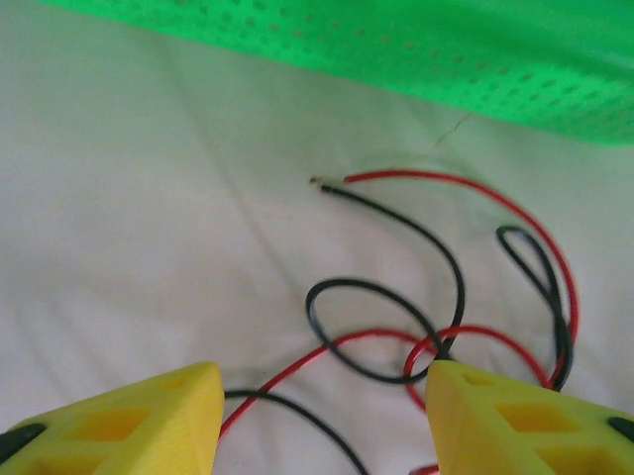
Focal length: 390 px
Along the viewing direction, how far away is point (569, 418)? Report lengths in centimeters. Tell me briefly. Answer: The camera is 6.4 cm from point (569, 418).
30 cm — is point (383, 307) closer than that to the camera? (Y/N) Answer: Y.
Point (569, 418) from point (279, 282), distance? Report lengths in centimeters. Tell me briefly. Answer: Straight line: 10.8 cm.
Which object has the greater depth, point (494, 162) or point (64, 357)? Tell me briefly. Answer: Point (494, 162) sits farther back.
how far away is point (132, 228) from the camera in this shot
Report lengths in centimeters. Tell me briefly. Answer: 15.1 cm.
